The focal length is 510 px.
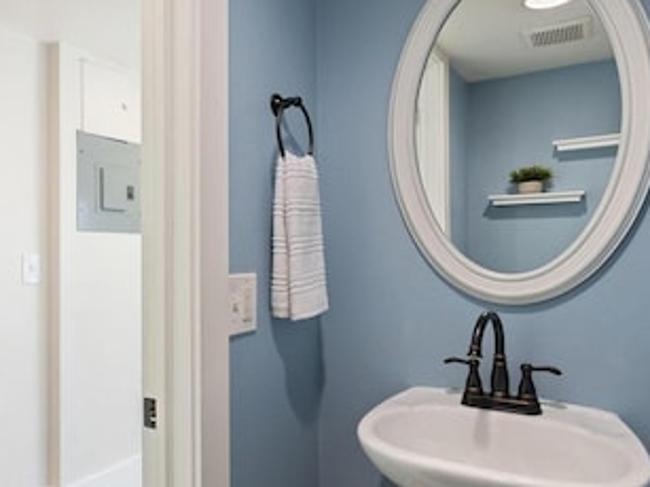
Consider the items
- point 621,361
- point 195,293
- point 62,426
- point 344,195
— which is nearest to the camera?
point 195,293

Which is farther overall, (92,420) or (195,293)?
(92,420)

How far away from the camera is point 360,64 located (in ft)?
4.94

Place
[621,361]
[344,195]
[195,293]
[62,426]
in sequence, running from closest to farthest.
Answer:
[195,293] < [621,361] < [344,195] < [62,426]

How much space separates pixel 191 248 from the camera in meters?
0.99

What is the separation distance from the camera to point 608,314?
4.06 ft

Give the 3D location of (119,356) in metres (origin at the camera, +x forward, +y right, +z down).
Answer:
(2.50, -1.07, 0.59)

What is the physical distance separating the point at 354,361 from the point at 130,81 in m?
2.01

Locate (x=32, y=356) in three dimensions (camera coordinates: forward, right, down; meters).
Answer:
(2.15, -1.34, 0.52)

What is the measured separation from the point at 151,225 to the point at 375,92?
772 mm

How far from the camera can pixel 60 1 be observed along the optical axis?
1.96 m

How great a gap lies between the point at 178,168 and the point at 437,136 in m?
0.73

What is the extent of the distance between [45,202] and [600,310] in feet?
7.19

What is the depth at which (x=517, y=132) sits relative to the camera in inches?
54.3

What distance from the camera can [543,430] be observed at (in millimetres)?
1158

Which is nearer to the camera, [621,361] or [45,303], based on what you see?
[621,361]

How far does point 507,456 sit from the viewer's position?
3.87 ft

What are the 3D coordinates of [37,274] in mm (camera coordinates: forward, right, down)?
(2207, -1332, 144)

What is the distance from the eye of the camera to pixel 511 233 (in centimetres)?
134

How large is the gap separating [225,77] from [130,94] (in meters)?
1.79

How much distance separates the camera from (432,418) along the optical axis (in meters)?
1.23

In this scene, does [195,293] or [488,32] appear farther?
[488,32]

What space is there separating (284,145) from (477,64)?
1.74 feet
